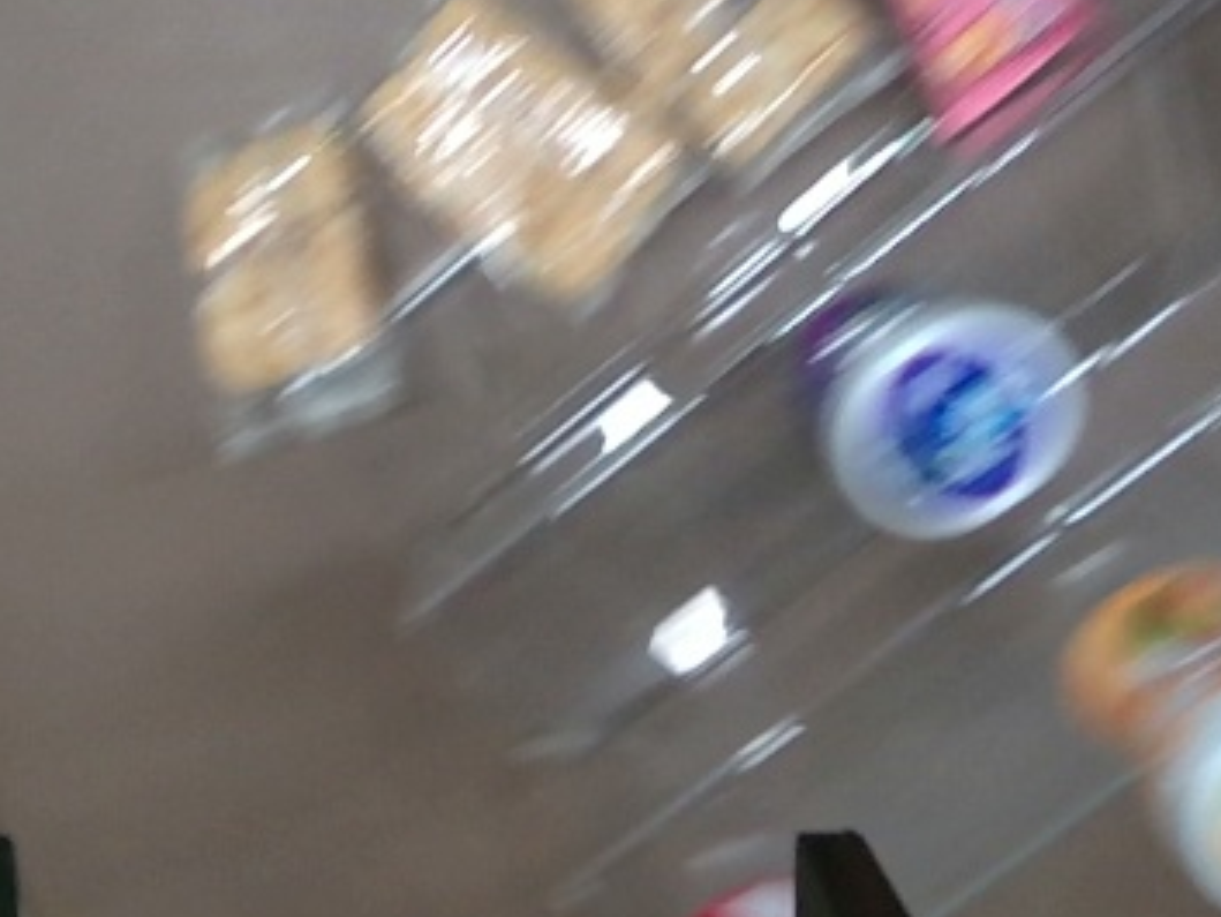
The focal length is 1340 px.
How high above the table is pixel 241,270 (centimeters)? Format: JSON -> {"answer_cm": 3.5}
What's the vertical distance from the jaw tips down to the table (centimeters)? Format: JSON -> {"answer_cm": 36.7}
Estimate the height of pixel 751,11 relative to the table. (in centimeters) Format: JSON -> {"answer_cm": 4.6}
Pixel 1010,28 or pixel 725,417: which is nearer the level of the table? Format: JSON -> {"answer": "pixel 725,417"}
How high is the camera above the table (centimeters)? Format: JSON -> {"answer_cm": 50.9}
